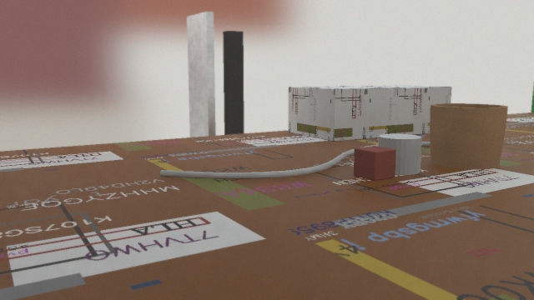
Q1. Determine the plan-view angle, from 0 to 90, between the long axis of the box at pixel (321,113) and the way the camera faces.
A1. 61 deg

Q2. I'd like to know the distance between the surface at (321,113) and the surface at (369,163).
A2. 22.3 centimetres

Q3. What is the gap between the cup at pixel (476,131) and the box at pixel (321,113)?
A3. 13.3 centimetres

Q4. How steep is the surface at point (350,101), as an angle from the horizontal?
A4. 90 deg

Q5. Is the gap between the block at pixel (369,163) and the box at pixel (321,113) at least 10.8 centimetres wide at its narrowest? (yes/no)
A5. Yes

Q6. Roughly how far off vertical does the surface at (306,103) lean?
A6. 0 deg

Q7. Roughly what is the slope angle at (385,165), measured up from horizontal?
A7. 90 deg

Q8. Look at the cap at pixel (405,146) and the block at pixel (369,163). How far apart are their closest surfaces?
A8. 0.6 centimetres

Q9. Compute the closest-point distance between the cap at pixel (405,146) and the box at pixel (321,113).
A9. 15.2 centimetres

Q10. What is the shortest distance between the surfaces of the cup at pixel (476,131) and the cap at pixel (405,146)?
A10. 2.7 centimetres

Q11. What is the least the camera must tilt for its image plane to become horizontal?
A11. 81 deg

